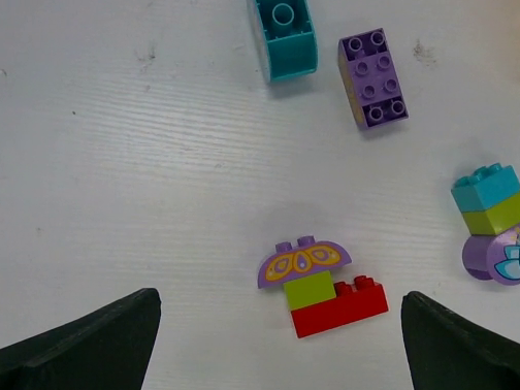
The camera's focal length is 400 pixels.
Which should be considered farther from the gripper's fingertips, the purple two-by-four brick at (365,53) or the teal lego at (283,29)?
the purple two-by-four brick
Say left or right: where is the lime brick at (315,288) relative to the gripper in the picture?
right
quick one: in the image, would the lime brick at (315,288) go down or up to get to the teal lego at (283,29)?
up
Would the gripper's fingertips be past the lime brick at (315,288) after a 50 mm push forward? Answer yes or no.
no
